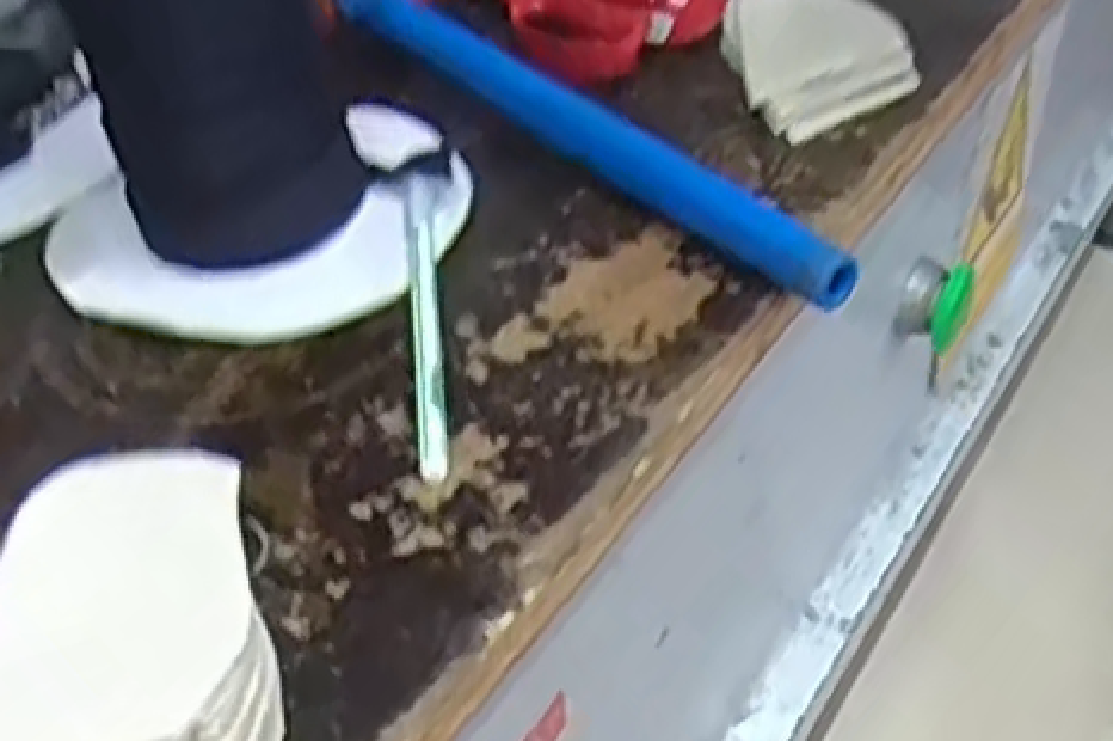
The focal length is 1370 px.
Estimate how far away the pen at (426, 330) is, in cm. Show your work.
Edges: (418, 175), (436, 484)
Actual span across the view ~ 9.3 cm
Span in the image = sqrt((436 - 418)**2 + (484 - 175)**2) = 310 px
Depth = focal length * actual span / span in the image = 1370 * 9.3 / 310 = 41.1 cm
